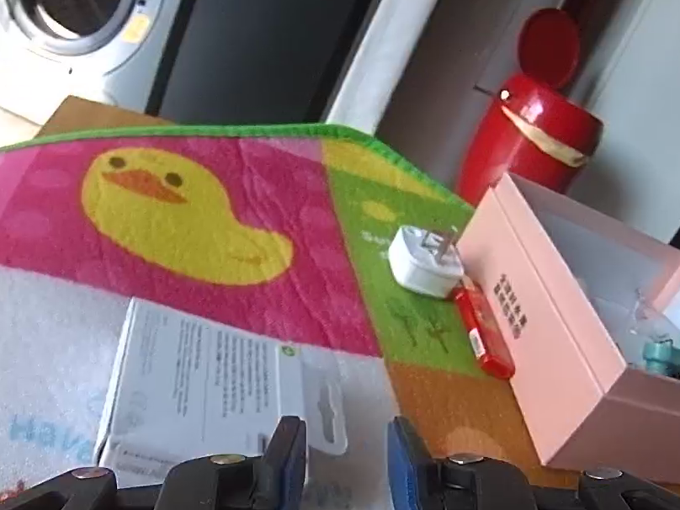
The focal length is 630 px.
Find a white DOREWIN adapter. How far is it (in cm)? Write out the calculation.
Position in the image: (423, 260)
Edge pixels: (388, 254), (463, 269)
Apparent span = sqrt((463 - 388)^2 + (269 - 254)^2) = 76 px
Physical span: about 4.6 cm
Distance from the camera = focal length * physical span / apparent span = 630 * 4.6 / 76 = 38.1 cm
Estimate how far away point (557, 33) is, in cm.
134.4
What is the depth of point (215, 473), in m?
0.10
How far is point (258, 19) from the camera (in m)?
1.20
